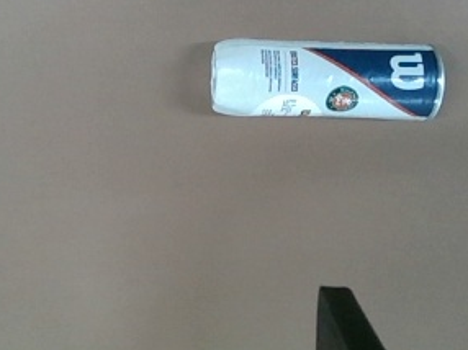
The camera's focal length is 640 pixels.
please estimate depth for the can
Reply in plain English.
Estimated at 582 millimeters.
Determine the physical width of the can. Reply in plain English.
About 70 millimeters.
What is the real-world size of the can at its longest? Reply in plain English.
About 220 millimeters, I think.
